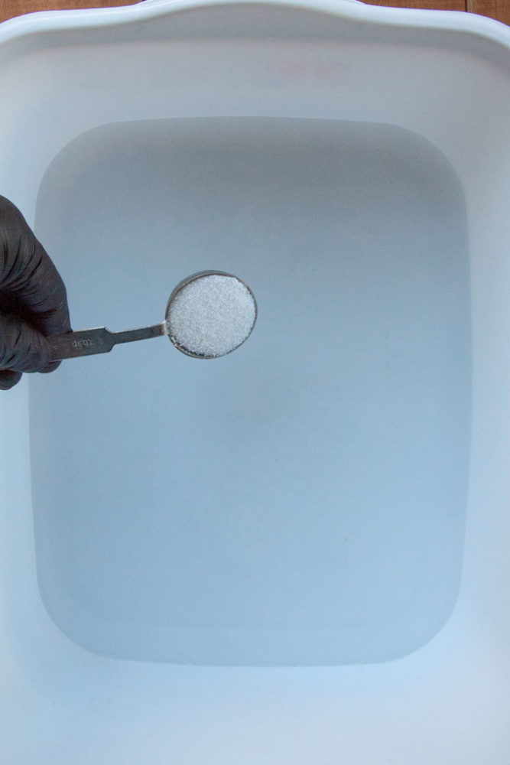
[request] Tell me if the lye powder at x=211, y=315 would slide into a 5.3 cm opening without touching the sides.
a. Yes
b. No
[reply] a
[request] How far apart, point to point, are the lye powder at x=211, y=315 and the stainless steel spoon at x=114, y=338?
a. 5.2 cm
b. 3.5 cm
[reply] a
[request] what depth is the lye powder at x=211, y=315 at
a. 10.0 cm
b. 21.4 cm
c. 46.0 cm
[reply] c
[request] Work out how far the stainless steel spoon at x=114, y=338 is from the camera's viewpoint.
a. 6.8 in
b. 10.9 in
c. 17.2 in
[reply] c
